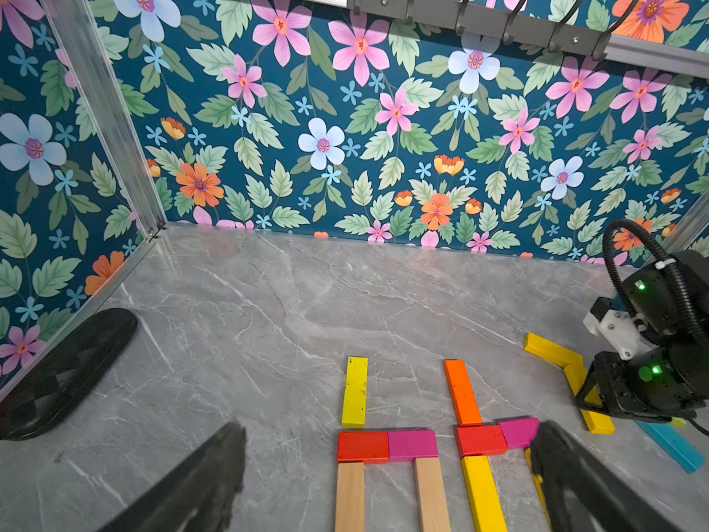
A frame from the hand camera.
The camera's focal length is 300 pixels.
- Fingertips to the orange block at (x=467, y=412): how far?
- 34.9 centimetres.
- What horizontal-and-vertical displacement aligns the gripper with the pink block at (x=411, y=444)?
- 1.9 centimetres to the right and 25.6 centimetres down.
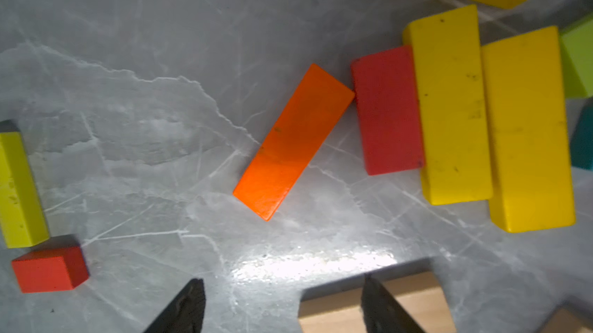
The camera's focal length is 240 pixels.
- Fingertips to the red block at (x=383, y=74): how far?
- 11.2 centimetres.
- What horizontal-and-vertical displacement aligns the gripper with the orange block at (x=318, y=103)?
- 2.4 centimetres to the right and 5.4 centimetres up.
